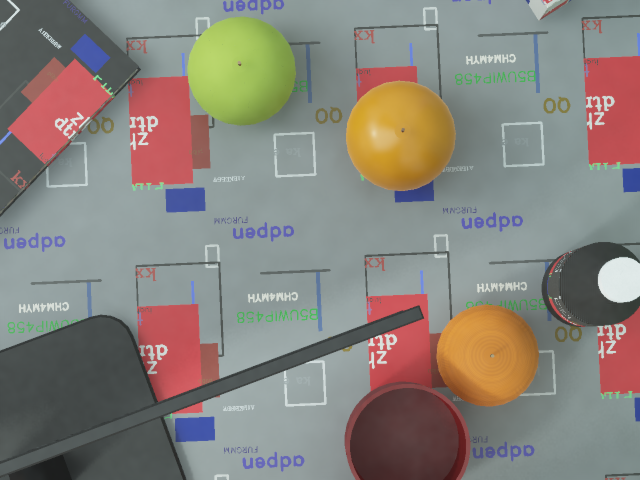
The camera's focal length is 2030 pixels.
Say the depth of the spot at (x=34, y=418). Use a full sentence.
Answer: The camera is separated from the spot at (x=34, y=418) by 1.58 metres.
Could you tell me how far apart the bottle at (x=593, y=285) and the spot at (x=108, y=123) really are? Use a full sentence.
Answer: A straight line from the bottle at (x=593, y=285) to the spot at (x=108, y=123) would be 0.42 metres long.
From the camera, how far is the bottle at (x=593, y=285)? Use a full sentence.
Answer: As far as I can tell, the bottle at (x=593, y=285) is 1.40 metres from the camera.
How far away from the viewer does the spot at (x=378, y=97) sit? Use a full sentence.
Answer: The distance from the camera to the spot at (x=378, y=97) is 1.53 metres.
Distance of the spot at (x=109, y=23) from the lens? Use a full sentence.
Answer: In camera coordinates, the spot at (x=109, y=23) has a depth of 1.60 metres.
